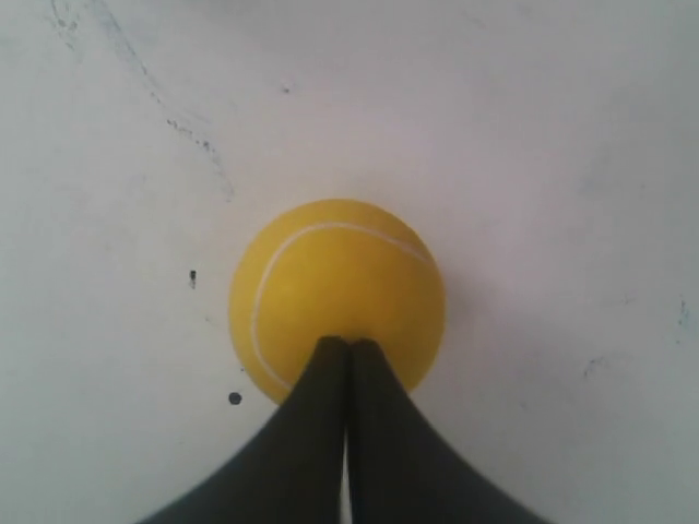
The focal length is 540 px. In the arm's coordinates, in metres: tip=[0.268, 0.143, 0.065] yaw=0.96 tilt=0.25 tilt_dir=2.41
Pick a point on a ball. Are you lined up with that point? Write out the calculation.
Ball: pixel (333, 284)
Going straight down, the gripper lands at: (337, 316)
Gap right in the image ≈ -0.003 m
Gap up in the image ≈ 0.020 m
Image right, in the arm's axes = (cos(yaw), sin(yaw)) = (cos(0.96), sin(0.96)) = (0.574, 0.819)
Image up, in the arm's axes = (-sin(yaw), cos(yaw)) = (-0.819, 0.574)
Move = gap right × image right + gap up × image up = -0.003 × (0.574, 0.819) + 0.020 × (-0.819, 0.574) = (-0.018, 0.009) m
New position = tip + move = (0.268, 0.143) + (-0.018, 0.009) = (0.250, 0.152) m
Distance to move = √((-0.018)² + 0.009²) = 0.02012 m
Lined up (within 0.02 m)? 0.02012 ≥ 0.02, so no
